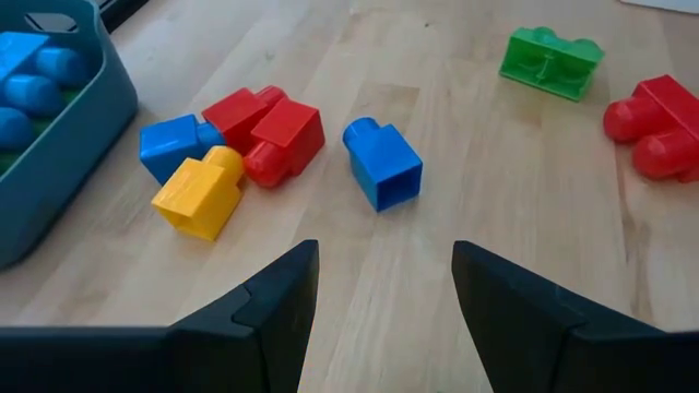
TCP to the long green block at pixel [549, 61] along tool axis = 18.1 centimetres
Gripper-view vertical move to the red block at pixel [653, 118] = up
sideways move to the red block at pixel [653, 118] = 17.7 centimetres to the right
offset from gripper axis to the long green block at pixel [549, 61] = 13.4 centimetres to the right and 6.3 centimetres up
the red block at pixel [653, 118] ahead of fingertips along the gripper's axis = 12.7 centimetres
